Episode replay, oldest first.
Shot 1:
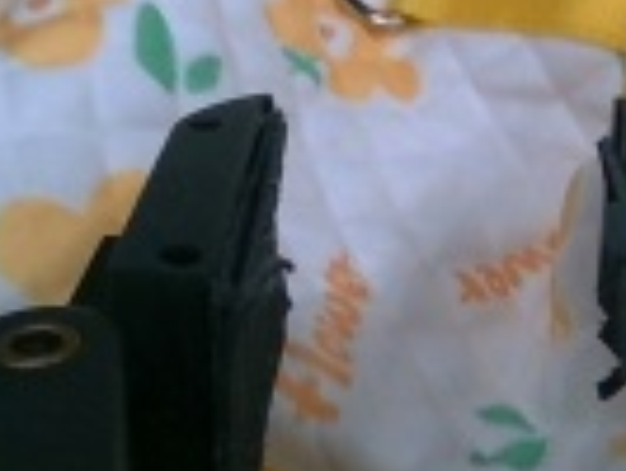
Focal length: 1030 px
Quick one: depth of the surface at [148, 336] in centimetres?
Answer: 7.5
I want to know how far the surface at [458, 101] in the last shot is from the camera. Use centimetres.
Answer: 16.1
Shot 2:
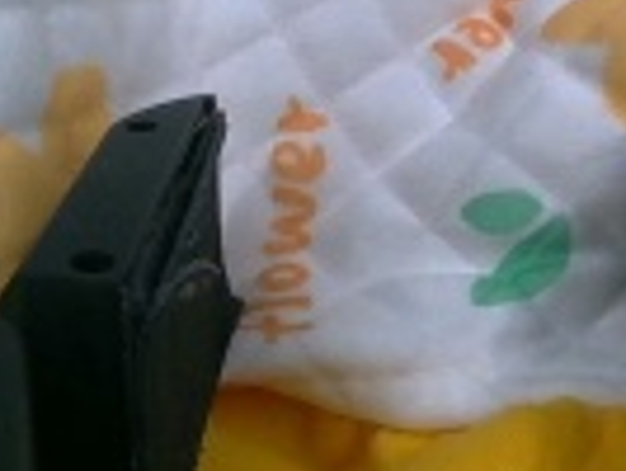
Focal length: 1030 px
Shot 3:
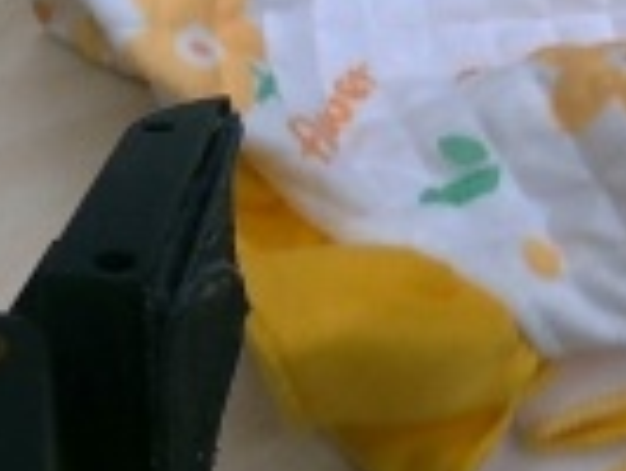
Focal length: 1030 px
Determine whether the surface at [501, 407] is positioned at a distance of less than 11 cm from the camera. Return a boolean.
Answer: False
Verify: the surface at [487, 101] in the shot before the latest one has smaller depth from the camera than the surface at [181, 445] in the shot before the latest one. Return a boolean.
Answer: False
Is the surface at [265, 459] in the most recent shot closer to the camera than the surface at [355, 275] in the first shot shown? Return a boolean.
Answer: False
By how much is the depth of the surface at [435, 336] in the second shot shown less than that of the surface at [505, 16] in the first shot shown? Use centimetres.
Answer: 6.9
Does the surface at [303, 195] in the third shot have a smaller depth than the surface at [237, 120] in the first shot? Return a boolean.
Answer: False
